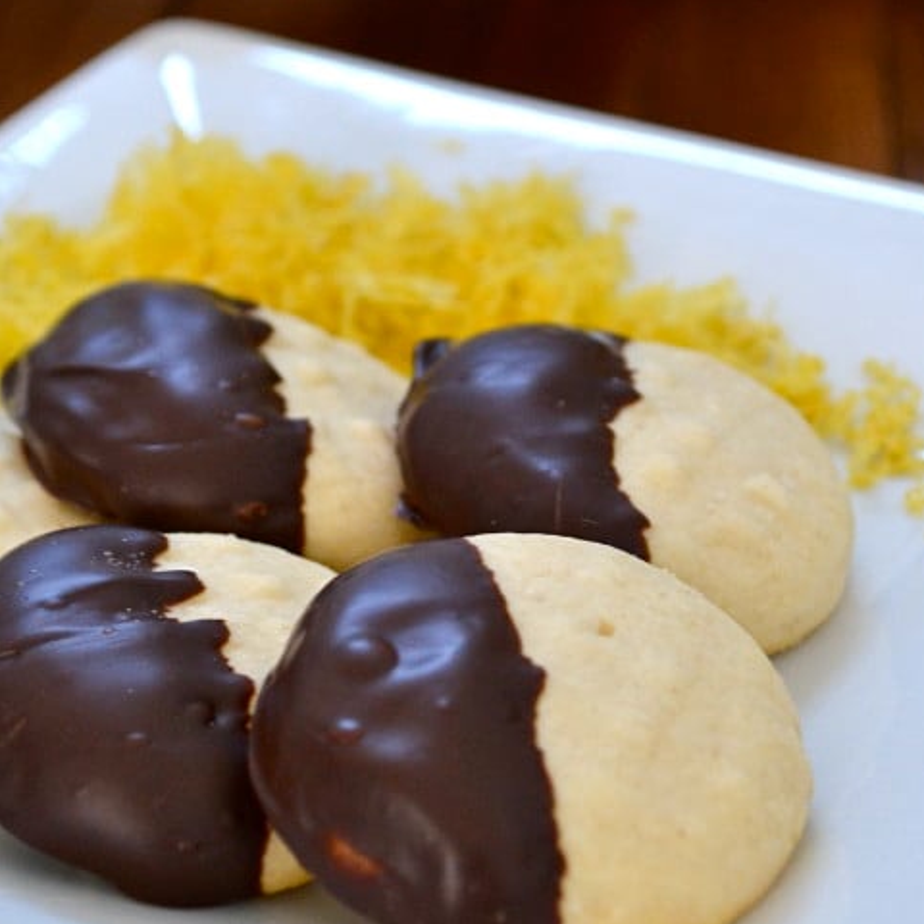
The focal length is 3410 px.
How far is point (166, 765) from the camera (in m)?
0.31
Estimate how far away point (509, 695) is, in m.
0.31
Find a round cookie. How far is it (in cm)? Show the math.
Position in the image: (532, 755)
Endpoints: (256, 705), (803, 807)
Span in the image = √((803 - 256)² + (807 - 705)²) = 556 px
Actual span ≈ 5.0 cm
Depth = focal length · actual span / span in the image = 3410 · 5.0 / 556 = 30.7 cm
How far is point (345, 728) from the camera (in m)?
0.30
